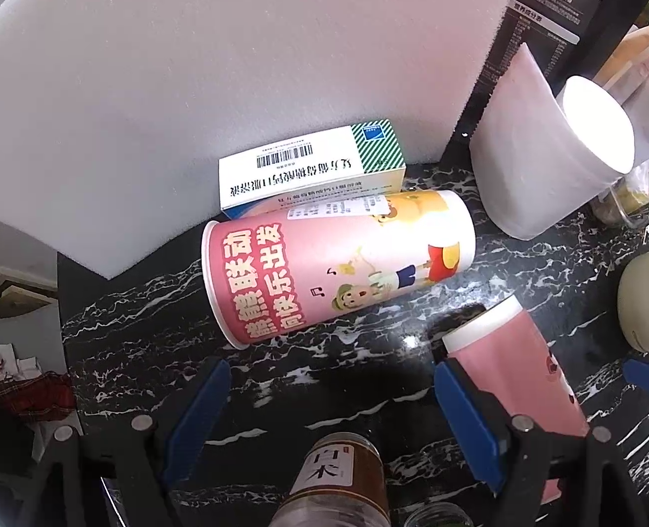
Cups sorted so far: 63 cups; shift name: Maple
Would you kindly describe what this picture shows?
A gripper with blue-padded fingers is above a pink printed paper cup lying on its side, with a small white and green box, other cups and a jar around it.
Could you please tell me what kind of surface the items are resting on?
They are on a dark, glossy surface with white marble-like veins.
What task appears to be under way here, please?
Possibly picking up or tidying paper cups
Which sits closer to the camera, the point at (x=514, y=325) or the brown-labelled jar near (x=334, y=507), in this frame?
the brown-labelled jar near (x=334, y=507)
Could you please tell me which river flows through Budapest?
The Danube
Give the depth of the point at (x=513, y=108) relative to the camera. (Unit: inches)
about 6.3in
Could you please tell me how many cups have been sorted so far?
63 cups
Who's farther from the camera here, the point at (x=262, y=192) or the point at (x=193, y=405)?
the point at (x=262, y=192)
